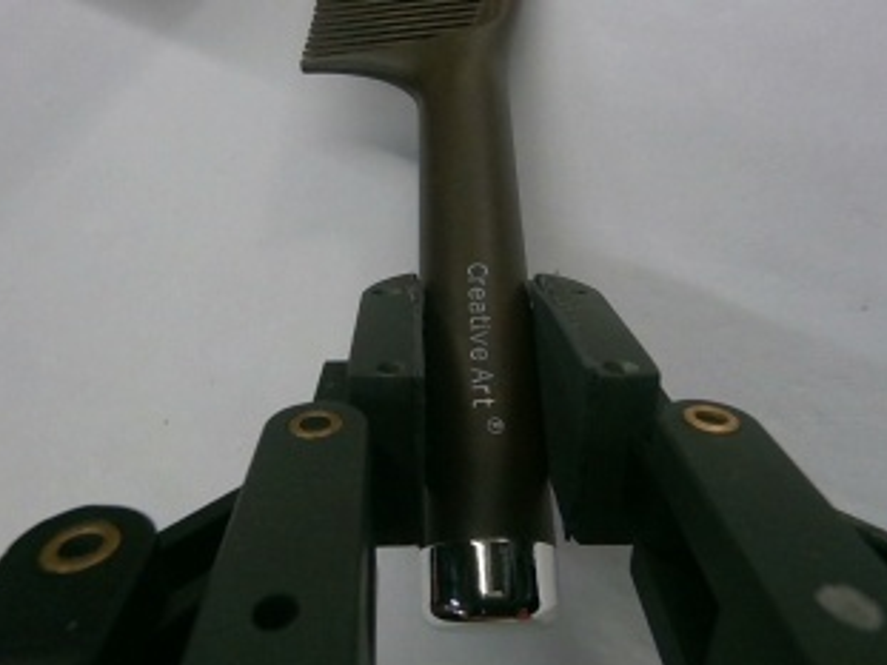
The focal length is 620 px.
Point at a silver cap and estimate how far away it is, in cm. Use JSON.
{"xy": [489, 577], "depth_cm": 7.7}
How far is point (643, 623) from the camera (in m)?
0.102
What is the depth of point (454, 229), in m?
0.095
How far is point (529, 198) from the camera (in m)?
0.138
